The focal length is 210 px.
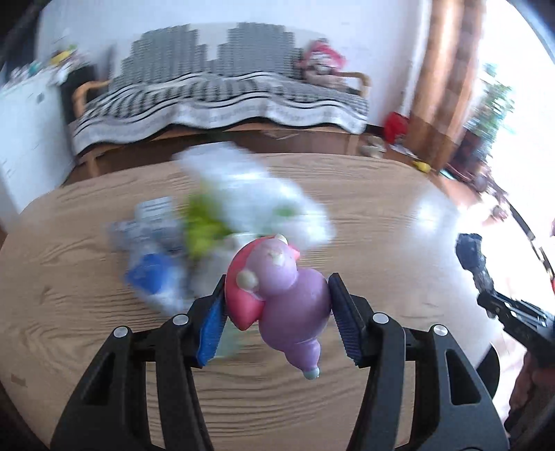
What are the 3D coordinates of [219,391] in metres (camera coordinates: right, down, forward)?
(-0.056, 0.158, 0.151)

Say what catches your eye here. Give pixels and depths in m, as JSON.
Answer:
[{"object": "sofa", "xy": [221, 100], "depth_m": 0.852}, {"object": "wooden counter", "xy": [381, 215], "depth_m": 0.362}]

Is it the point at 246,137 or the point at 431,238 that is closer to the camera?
the point at 431,238

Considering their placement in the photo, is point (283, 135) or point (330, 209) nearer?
point (330, 209)

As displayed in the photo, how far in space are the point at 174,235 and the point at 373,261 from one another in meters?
0.271

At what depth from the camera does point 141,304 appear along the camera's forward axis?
0.198 metres

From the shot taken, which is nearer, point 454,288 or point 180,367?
point 180,367

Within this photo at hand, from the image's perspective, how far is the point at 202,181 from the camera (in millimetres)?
170

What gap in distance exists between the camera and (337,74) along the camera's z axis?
3.860ft

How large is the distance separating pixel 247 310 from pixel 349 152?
4.852ft

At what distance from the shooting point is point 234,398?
0.487 feet

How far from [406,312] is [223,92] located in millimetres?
1072

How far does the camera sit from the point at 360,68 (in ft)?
5.006

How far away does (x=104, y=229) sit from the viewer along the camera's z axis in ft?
0.849

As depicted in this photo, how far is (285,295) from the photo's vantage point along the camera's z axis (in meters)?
0.093

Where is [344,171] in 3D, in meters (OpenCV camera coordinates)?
(0.148, -0.120, 0.453)

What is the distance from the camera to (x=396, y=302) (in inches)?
9.43

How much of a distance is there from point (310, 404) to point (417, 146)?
238.8cm
